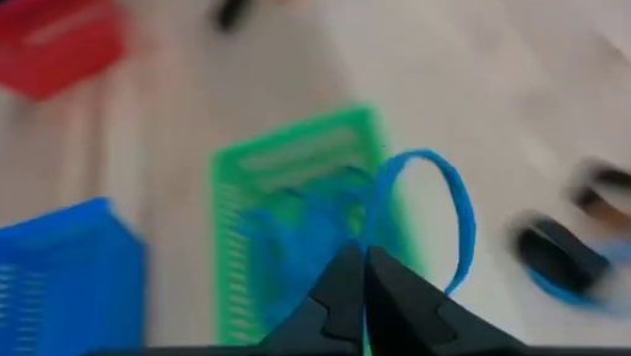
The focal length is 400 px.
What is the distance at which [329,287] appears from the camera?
0.08m

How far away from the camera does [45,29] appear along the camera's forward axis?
49.9 centimetres

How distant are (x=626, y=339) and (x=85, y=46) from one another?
1.666ft

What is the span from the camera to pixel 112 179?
364 millimetres

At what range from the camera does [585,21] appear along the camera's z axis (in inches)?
11.65

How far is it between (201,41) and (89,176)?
17.2 cm

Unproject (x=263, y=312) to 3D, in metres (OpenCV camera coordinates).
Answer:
(-0.031, 0.082, 0.243)

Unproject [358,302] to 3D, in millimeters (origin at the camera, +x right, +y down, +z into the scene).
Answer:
(8, 22, 71)

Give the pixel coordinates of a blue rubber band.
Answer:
(462, 210)

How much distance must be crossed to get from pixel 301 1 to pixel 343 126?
20.4 cm

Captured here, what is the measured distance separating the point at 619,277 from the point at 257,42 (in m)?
0.34

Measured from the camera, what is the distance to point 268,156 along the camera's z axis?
0.889 feet

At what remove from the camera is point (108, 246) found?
262mm

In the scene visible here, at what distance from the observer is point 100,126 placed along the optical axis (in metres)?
0.40

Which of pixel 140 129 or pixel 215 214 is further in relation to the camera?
pixel 140 129

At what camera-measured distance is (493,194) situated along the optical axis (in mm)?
256

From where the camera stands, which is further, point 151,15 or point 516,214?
point 151,15

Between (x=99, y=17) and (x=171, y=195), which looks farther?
(x=99, y=17)
